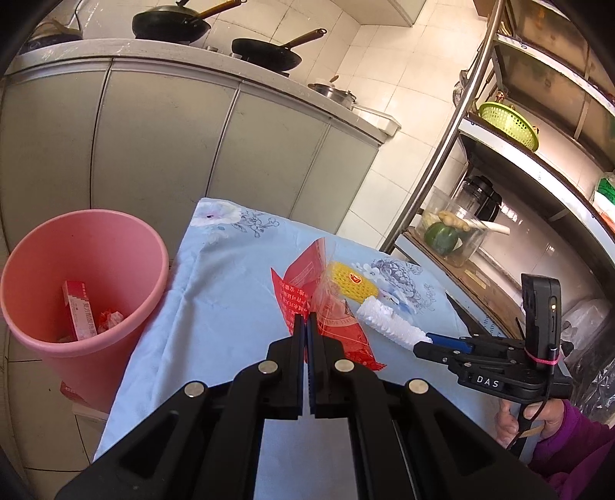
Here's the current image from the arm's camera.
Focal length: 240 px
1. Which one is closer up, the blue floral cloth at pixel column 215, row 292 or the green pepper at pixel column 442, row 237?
the blue floral cloth
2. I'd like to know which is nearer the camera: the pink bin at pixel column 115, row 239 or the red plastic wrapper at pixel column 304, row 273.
the red plastic wrapper
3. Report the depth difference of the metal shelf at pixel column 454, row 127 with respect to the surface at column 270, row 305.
21.4 cm
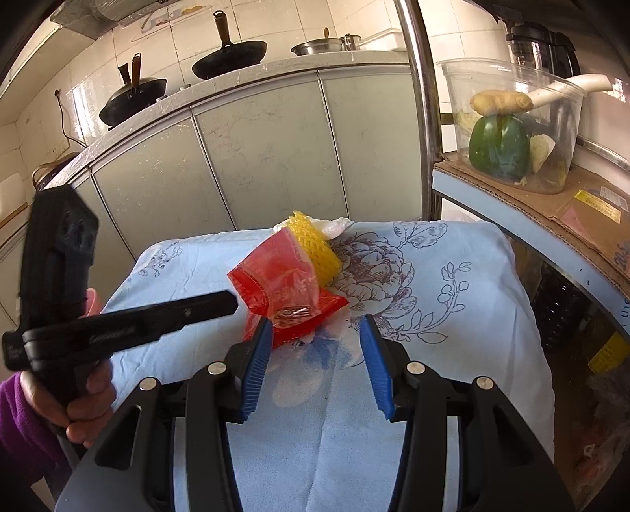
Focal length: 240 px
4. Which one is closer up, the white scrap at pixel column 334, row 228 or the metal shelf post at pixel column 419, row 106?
the white scrap
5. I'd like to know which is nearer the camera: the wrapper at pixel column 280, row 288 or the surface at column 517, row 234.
the wrapper at pixel column 280, row 288
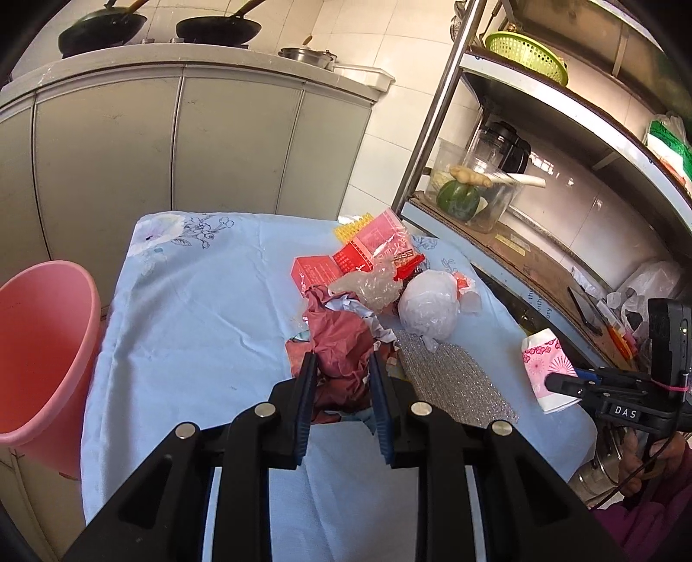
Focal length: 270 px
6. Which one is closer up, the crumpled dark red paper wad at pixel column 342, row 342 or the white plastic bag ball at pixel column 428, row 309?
the crumpled dark red paper wad
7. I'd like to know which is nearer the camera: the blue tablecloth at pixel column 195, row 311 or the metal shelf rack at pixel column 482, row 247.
the blue tablecloth
